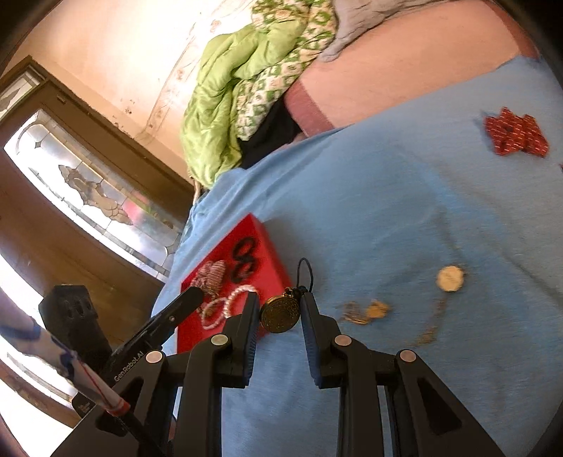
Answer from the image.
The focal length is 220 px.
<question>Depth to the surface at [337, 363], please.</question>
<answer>66 millimetres</answer>
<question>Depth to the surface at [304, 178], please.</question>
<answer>447 millimetres</answer>
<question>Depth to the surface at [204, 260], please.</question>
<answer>447 millimetres</answer>
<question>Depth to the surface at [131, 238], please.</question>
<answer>931 millimetres</answer>
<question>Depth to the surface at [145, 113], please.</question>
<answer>945 millimetres</answer>
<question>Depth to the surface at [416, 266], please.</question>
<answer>178 millimetres</answer>
